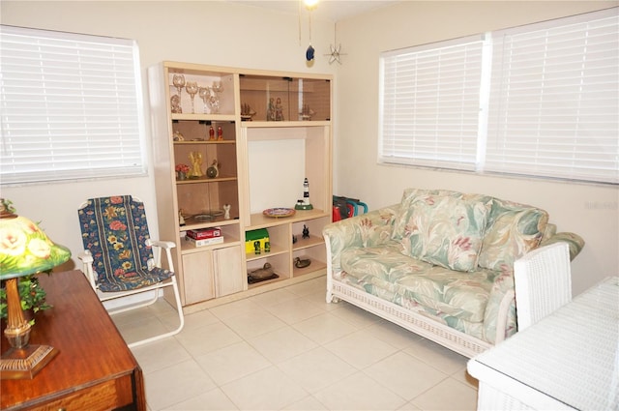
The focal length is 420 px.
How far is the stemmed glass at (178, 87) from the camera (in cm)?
335.9
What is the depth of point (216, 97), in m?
3.584
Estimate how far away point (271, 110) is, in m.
3.879
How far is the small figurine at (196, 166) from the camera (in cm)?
357.2
